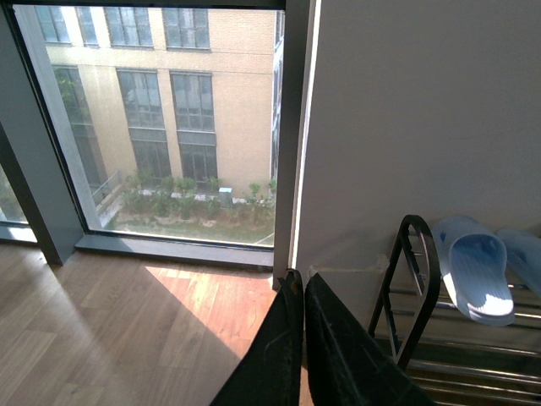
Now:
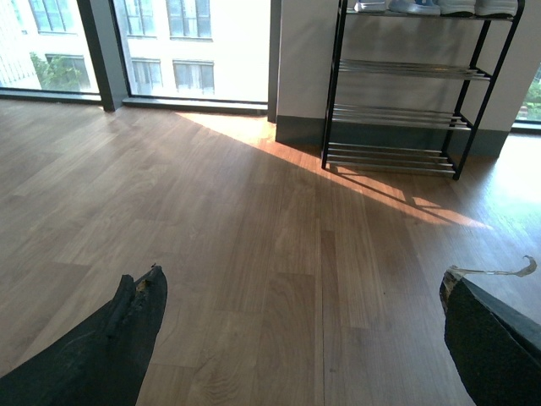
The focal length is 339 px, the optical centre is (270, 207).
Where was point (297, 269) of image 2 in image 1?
hidden
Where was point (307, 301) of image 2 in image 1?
hidden
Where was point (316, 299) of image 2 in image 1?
hidden
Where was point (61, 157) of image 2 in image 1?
hidden
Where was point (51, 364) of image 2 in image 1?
on the gripper
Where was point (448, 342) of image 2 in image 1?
on the gripper
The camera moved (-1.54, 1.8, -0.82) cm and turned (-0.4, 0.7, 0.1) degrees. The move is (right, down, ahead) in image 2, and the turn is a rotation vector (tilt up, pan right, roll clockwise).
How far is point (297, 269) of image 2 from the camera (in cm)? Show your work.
In image 1: hidden, so can't triangulate
Depth ≈ 81.6 cm
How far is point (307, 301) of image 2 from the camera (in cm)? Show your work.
In image 1: hidden, so can't triangulate
Depth ≈ 73.5 cm
